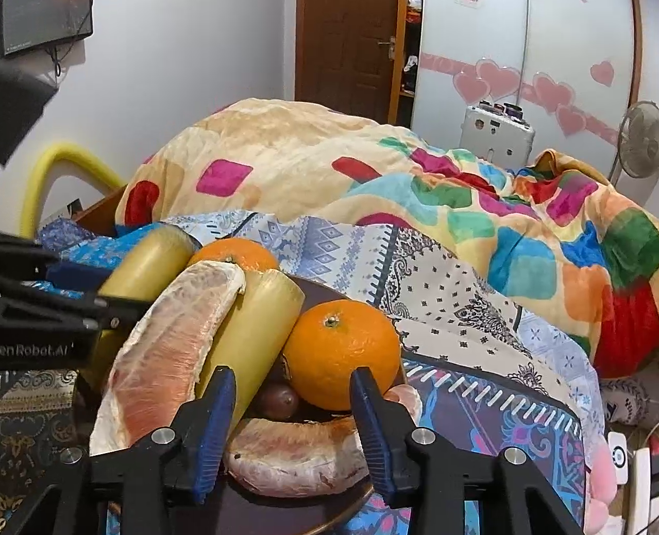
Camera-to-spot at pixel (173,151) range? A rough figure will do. 595 mm
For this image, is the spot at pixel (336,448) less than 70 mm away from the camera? Nope
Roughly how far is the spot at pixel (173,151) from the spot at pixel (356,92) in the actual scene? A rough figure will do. 2093 mm
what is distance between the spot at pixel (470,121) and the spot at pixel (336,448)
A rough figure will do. 1627 mm
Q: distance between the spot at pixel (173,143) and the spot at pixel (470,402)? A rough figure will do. 708 mm
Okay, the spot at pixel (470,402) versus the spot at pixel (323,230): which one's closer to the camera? The spot at pixel (470,402)
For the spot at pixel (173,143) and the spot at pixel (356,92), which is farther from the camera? The spot at pixel (356,92)
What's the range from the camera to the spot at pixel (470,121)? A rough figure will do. 1347 mm
